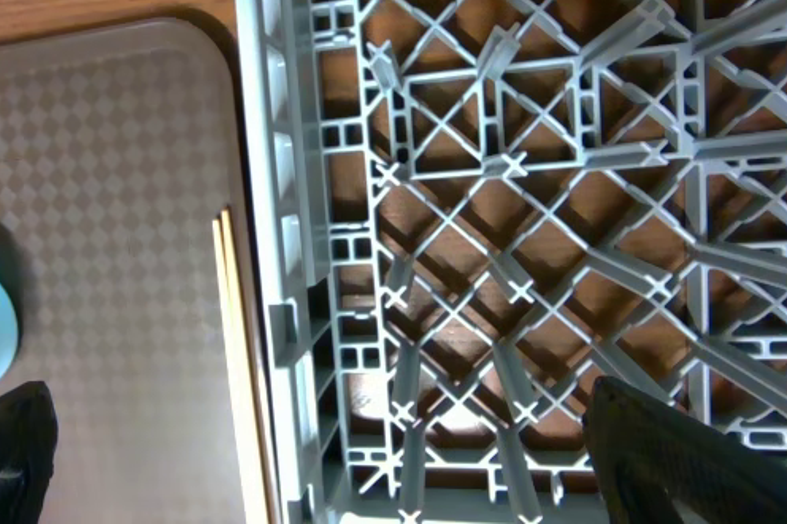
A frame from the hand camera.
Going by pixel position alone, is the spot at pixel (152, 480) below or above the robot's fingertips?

Below.

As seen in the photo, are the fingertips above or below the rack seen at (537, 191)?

Below.

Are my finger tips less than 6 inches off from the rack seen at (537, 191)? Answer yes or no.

No.

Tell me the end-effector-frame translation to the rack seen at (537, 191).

4.7 inches to the right, 1.0 inches down and 8.0 inches forward.

